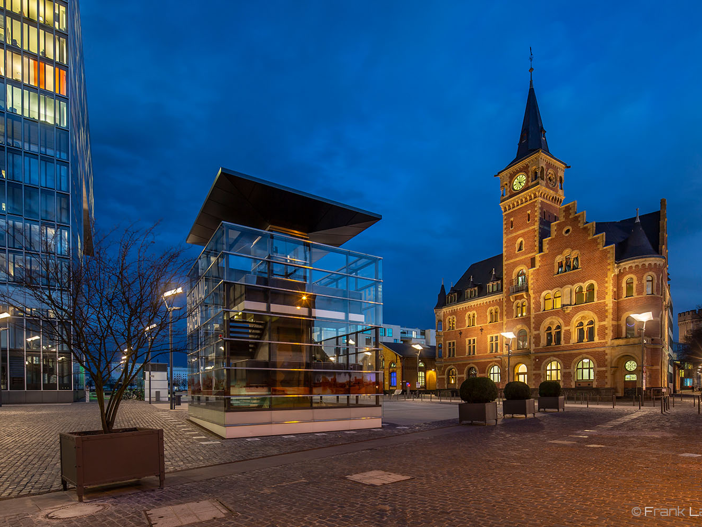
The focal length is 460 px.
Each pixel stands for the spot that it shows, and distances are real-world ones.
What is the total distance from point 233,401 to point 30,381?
108 ft

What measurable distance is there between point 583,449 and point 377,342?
8925mm

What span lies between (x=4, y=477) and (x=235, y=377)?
6.66m

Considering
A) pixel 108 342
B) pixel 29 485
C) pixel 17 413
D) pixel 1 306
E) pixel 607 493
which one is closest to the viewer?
pixel 607 493

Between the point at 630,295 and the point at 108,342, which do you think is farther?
the point at 630,295

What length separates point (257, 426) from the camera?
1501cm

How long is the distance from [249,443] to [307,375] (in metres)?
3.97

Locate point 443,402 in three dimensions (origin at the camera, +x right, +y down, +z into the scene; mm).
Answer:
(7251, 10876, 35847)

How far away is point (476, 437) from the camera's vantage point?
14239mm

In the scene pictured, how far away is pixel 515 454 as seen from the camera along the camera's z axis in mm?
10926

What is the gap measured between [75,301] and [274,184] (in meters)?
9.39

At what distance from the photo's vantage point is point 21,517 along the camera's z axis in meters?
6.56

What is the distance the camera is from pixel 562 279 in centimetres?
4828

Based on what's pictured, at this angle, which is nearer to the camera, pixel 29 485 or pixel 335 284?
pixel 29 485

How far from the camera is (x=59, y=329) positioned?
38.8 feet

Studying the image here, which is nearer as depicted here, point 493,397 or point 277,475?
point 277,475

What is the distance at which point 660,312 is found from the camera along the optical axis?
4059 centimetres

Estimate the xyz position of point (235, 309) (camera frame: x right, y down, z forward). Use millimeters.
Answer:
(-3902, 1566, 15702)

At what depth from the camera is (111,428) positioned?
8474 millimetres

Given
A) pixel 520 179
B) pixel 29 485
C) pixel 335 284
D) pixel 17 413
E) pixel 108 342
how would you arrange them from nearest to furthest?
pixel 29 485 → pixel 108 342 → pixel 335 284 → pixel 17 413 → pixel 520 179

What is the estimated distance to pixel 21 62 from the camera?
41.0 m

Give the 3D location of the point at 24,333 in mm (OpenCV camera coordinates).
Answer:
(-26999, 5784, 38623)

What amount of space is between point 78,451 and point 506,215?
55320 mm
